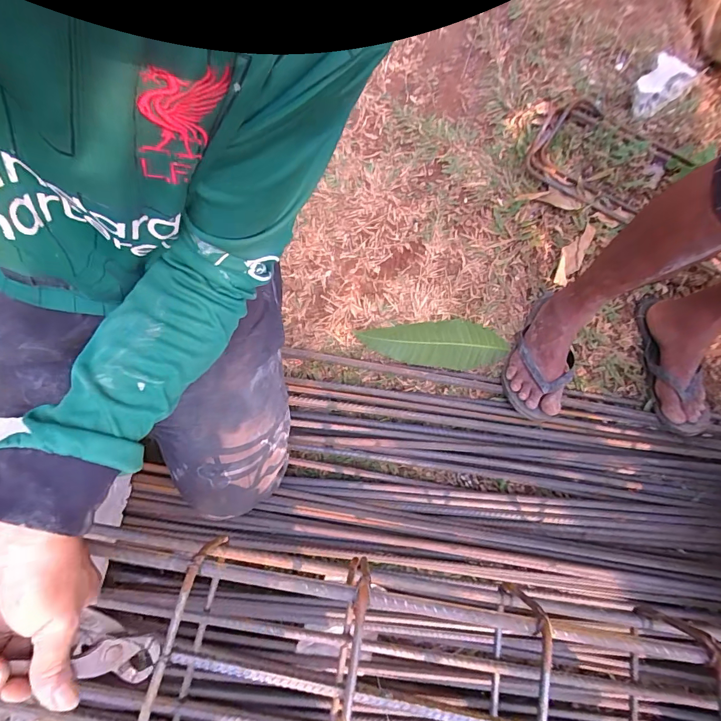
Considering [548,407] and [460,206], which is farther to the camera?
[460,206]

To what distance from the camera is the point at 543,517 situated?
657 mm

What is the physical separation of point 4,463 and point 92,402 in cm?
6.3

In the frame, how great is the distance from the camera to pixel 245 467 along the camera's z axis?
0.54 metres

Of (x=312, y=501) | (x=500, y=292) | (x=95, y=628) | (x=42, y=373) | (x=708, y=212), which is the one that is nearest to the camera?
(x=95, y=628)

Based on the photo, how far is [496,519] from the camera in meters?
0.66

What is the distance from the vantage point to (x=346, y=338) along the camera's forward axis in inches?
29.85

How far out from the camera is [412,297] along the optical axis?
766 millimetres

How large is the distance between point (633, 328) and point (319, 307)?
2.022 ft

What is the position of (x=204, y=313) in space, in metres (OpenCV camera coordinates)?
(-0.130, -0.039, 0.321)

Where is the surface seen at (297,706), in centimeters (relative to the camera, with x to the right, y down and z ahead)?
(-6.6, 36.2, 40.4)

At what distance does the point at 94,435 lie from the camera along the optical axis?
0.899 ft

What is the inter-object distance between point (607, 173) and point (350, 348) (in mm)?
624

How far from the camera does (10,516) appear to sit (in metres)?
0.25

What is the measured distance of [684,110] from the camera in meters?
0.81

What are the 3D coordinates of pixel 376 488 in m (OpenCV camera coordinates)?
(0.027, 0.222, 0.670)

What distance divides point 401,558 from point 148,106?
66.0cm

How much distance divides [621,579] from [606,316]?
466mm

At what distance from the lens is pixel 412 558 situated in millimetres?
640

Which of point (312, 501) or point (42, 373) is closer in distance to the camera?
point (42, 373)

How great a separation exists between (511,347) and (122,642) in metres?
0.70

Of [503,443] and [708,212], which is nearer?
[708,212]

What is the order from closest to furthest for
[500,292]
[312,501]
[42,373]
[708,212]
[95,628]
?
[95,628]
[708,212]
[42,373]
[312,501]
[500,292]
